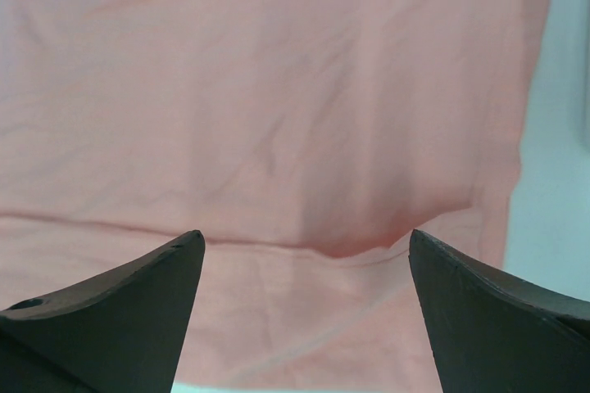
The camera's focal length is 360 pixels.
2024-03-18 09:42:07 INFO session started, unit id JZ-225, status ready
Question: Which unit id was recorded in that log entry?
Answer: The unit id recorded was JZ-225.

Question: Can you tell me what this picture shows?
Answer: A pink cloth with a few folds lies on a pale bluish surface, with two dark gripper fingers reaching in from the bottom.

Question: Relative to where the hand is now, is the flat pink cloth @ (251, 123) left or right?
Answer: left

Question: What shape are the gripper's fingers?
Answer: They are wedge-like and taper toward their tips.

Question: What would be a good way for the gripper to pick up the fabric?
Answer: Pinch a raised fold gently.

